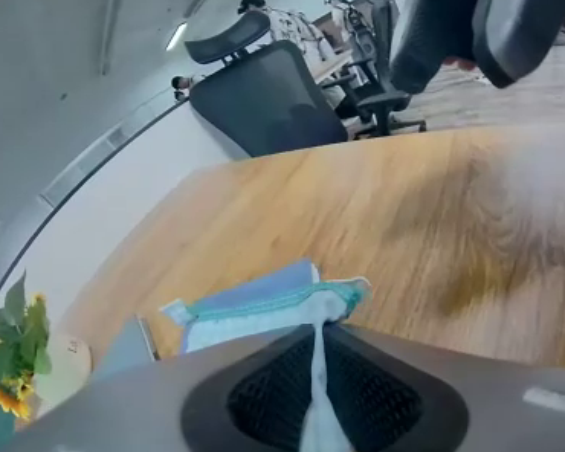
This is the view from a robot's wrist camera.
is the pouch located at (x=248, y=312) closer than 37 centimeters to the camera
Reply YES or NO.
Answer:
YES
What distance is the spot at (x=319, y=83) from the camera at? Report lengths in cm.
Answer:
~135.5 centimeters
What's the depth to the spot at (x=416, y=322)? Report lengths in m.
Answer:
~0.122 meters
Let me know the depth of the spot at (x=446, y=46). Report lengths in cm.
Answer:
~9.3 centimeters
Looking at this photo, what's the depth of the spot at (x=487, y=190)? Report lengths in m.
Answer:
~0.145 meters
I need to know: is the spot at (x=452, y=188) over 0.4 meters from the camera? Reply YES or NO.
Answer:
NO
